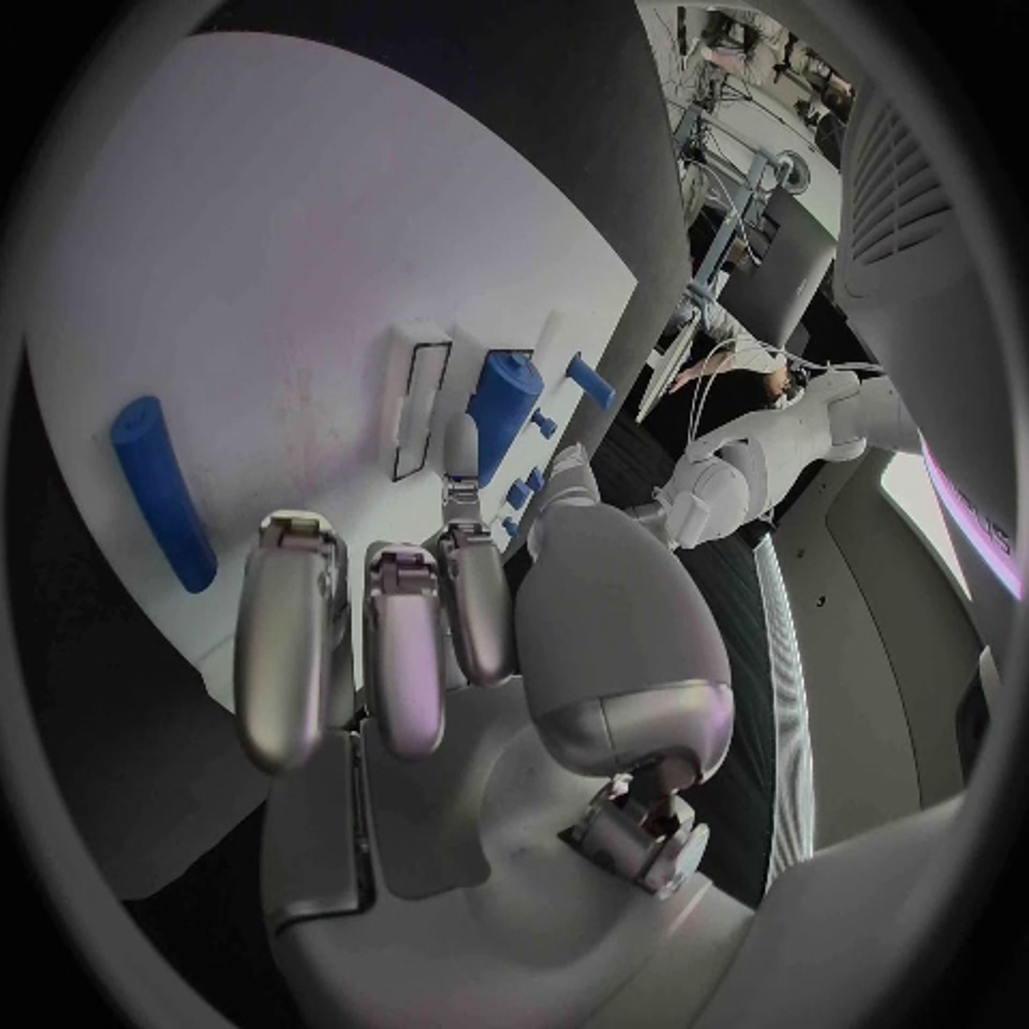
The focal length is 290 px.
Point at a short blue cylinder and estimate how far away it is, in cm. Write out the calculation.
Pixel: (509, 386)
Edges: (469, 400), (517, 428)
Size in the image = √((517 − 469)² + (428 − 400)²) = 56 px
Actual size ≈ 2.6 cm
Distance = focal length × actual size ÷ size in the image = 290 × 2.6 ÷ 56 = 13.5 cm
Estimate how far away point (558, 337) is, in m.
0.196
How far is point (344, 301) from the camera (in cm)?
7.3
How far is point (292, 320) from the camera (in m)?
0.063
